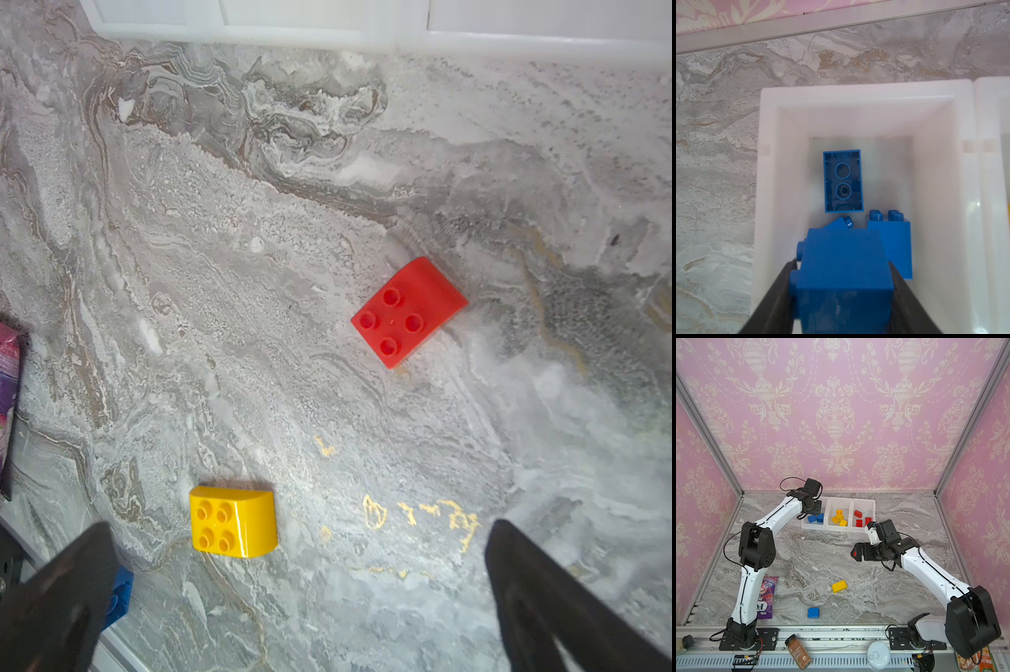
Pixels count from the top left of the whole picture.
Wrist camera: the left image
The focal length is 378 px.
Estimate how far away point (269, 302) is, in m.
0.24
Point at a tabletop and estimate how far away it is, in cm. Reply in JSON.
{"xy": [337, 174], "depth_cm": 22.3}
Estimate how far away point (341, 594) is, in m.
0.22
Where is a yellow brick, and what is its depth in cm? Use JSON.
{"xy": [233, 521], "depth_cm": 23.0}
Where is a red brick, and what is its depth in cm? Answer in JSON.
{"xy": [407, 311], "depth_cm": 18.4}
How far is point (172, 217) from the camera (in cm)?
28.5
